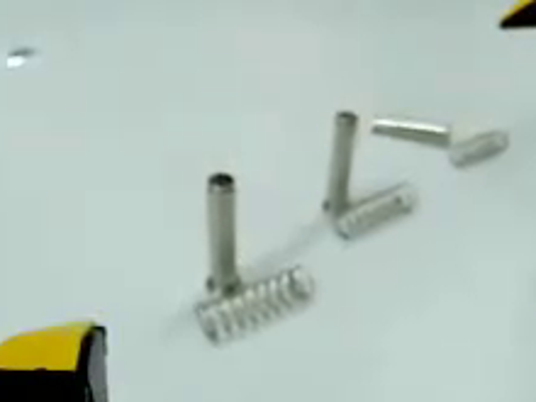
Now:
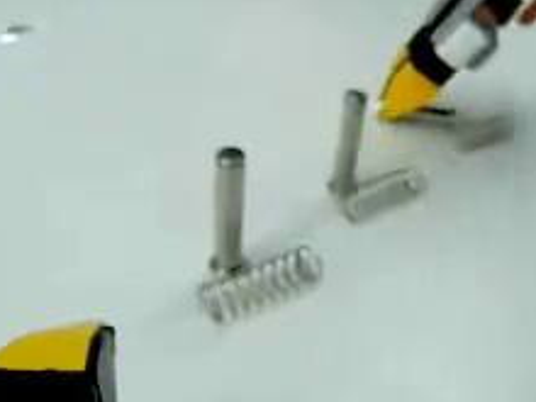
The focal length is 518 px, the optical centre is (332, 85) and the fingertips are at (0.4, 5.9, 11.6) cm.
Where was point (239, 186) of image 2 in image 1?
[231, 210]
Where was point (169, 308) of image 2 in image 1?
[165, 325]
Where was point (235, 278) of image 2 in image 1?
[230, 298]
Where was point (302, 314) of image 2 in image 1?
[298, 330]
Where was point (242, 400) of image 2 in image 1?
out of view
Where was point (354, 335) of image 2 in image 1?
[345, 350]
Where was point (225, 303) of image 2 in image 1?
[220, 322]
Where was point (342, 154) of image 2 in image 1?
[335, 174]
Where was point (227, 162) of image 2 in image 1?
[218, 187]
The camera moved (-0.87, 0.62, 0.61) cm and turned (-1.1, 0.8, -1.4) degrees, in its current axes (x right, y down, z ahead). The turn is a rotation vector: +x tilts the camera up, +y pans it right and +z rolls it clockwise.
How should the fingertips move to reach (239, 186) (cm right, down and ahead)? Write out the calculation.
Match in image 1: (231, 210)
Lens distortion: too large to triangulate
Depth by eye ≈ 19.2 cm
Right of the camera ≈ -3.5 cm
Down from the camera ≈ 3.9 cm
Offset = (right, down, depth) - fingertips = (-3.5, 3.9, 19.2) - (0.4, 5.9, 11.6) = (-3.9, -2.0, 7.6) cm
Would the fingertips close on that exact spot? no
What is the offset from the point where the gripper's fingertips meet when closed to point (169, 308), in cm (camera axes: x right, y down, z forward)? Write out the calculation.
Match in image 1: (165, 325)
Lens distortion: too large to triangulate
Depth by eye ≈ 18.5 cm
Right of the camera ≈ -6.5 cm
Down from the camera ≈ 8.9 cm
Offset = (right, down, depth) - fingertips = (-6.5, 8.9, 18.5) - (0.4, 5.9, 11.6) = (-6.9, 3.0, 6.9) cm
Would the fingertips close on that exact spot? no
